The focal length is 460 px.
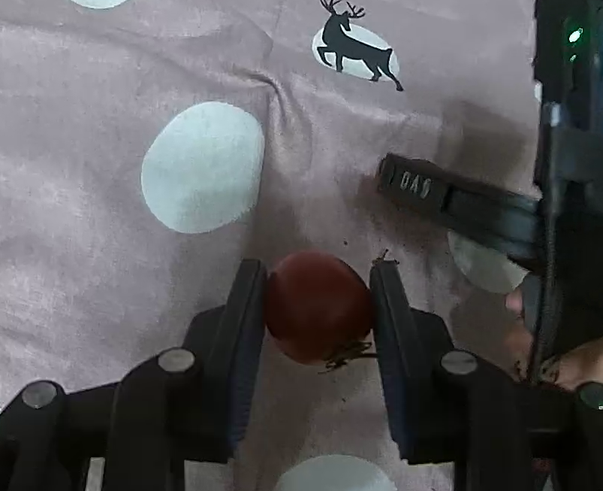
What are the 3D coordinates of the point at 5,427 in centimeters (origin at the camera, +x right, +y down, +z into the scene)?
(-5.0, 3.4, 6.3)

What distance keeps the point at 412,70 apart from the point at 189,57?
0.550 feet

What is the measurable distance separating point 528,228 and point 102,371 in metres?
0.174

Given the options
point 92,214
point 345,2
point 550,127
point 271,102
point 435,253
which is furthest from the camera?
point 345,2

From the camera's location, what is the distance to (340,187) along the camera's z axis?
10.23 inches

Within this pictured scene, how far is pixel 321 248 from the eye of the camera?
24.1 cm

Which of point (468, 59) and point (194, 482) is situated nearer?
point (194, 482)

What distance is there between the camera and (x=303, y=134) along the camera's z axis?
249 mm

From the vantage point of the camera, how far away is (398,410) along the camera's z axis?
0.265 feet

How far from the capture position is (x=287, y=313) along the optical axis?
0.367 feet

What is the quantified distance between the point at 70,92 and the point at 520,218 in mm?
233

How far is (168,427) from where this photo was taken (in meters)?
0.069

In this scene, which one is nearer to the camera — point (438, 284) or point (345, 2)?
point (438, 284)

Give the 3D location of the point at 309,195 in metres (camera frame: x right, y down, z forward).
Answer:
(0.005, -0.027, 0.252)

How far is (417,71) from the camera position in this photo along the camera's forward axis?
32.2cm

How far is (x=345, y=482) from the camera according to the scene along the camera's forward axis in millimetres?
191

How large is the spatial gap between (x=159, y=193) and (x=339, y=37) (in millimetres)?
191

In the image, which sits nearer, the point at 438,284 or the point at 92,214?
the point at 92,214

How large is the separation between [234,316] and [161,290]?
0.361ft

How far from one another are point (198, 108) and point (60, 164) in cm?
7.9

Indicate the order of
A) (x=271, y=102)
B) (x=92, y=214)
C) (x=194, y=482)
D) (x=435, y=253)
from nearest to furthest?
(x=194, y=482) → (x=92, y=214) → (x=271, y=102) → (x=435, y=253)

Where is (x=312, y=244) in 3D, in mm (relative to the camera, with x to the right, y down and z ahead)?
(5, 0, 240)

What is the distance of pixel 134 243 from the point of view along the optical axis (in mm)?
206
